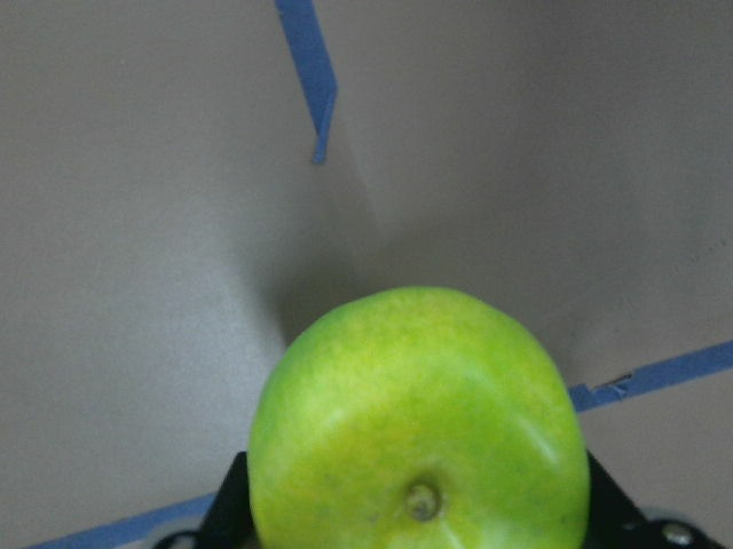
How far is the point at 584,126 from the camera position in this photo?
6.07 inches

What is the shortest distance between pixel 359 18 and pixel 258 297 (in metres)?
0.086

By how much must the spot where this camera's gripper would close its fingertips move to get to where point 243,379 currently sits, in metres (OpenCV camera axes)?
(-0.053, -0.024, 0.013)

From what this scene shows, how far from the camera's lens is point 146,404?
0.575ft

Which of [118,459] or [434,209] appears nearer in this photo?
[434,209]

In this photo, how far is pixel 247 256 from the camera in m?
0.163

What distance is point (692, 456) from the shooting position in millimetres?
182

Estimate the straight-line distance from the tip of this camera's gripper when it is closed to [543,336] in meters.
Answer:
0.059

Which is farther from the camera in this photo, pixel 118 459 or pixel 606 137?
pixel 118 459

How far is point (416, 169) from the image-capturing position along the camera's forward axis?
15.7cm

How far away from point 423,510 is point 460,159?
9.6 centimetres

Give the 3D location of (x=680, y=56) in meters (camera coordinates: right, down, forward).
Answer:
(0.088, -0.062, 0.149)

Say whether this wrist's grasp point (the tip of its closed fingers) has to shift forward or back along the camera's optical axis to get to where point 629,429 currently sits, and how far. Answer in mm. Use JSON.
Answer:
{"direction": "forward", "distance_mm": 19}

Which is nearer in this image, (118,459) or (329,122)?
(329,122)

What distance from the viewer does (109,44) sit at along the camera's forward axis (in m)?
0.148

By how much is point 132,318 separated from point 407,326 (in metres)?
0.097

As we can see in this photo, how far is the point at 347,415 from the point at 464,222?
0.076m

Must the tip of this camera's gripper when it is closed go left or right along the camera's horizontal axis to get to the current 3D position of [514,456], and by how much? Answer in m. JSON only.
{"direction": "right", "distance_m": 0.018}

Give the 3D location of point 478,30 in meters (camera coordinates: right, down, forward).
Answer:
(0.030, -0.068, 0.148)

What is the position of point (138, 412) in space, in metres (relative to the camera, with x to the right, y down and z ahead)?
(-0.076, 0.046, 0.176)

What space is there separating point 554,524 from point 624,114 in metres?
0.113

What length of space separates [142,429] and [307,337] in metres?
0.086

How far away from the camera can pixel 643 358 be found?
172 millimetres

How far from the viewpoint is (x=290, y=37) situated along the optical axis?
0.148 metres

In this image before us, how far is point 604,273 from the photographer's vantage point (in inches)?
6.50
